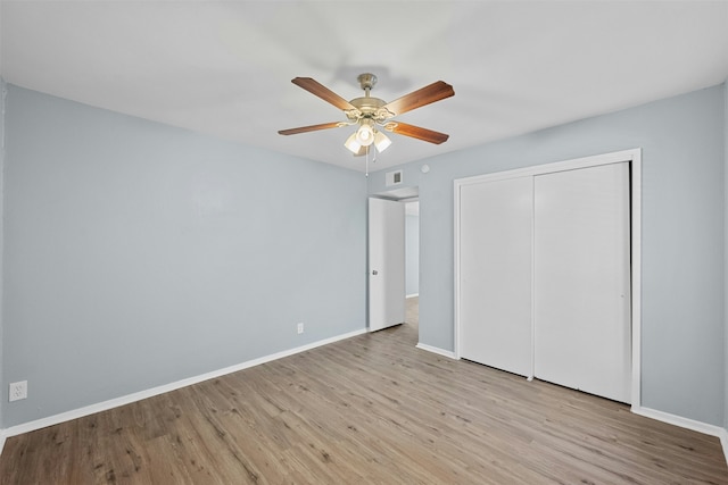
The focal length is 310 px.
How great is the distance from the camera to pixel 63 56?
1.85 m

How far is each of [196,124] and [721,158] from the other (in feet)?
13.9

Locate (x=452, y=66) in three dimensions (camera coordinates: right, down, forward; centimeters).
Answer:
(56, -112, 195)

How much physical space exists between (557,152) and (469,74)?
4.94 feet

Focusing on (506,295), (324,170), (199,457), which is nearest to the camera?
(199,457)

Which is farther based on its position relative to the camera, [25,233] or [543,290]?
[543,290]

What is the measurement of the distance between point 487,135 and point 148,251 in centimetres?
351

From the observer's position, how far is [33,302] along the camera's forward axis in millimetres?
2271

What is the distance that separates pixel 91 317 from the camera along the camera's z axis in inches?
98.5

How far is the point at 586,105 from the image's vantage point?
2504 mm

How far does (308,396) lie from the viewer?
2805 millimetres

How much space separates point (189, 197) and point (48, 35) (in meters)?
1.54

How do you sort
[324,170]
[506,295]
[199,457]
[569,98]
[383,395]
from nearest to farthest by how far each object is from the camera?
[199,457]
[569,98]
[383,395]
[506,295]
[324,170]

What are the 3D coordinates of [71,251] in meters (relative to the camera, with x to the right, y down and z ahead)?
(-2.31, 0.07, 2.42)

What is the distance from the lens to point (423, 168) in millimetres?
4031

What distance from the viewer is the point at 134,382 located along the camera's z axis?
271 centimetres

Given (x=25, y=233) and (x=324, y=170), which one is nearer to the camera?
(x=25, y=233)

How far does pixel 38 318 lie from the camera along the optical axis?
7.51ft

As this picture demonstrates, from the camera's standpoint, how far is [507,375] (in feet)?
10.7

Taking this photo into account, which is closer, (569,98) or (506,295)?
(569,98)

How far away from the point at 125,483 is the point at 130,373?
1.13 metres

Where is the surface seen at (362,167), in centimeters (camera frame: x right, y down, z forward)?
(-3, -110, 452)

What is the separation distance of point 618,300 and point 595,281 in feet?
0.72
